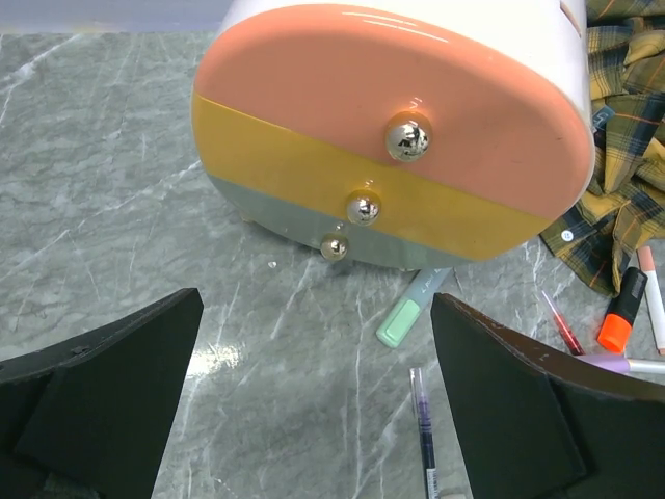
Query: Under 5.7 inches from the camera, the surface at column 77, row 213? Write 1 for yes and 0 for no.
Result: 0
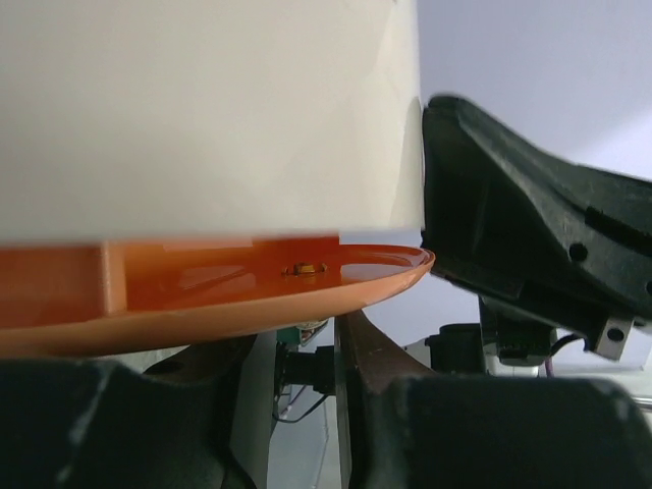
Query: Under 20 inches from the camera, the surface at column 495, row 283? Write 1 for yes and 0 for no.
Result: 1
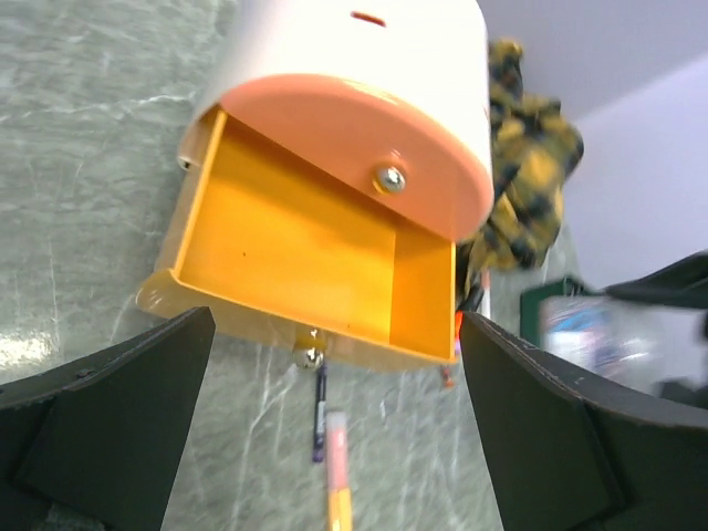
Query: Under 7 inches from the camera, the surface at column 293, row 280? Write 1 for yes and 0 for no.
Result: 0
